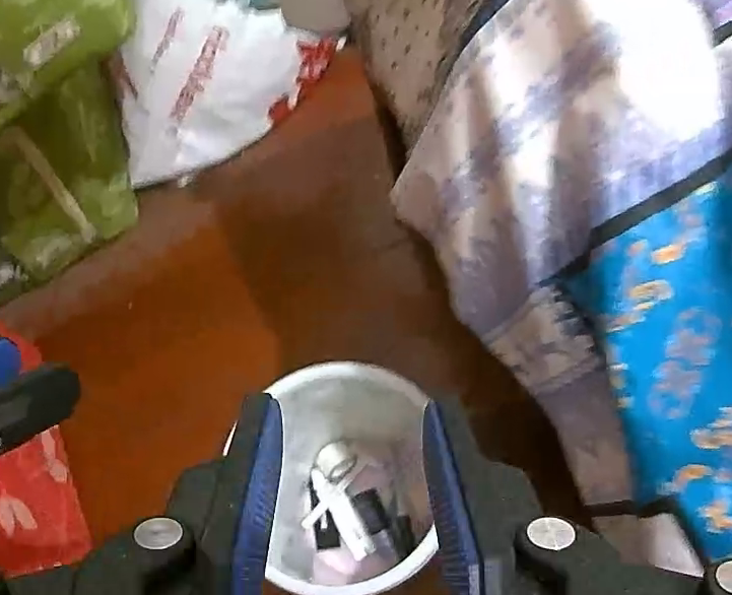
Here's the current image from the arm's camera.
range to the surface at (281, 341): 0.74 m
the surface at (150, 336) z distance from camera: 0.78 m
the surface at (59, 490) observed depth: 0.64 m
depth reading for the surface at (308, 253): 0.79 m
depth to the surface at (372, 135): 0.86 m
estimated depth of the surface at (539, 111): 0.26 m
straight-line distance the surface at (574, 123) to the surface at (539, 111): 0.02 m
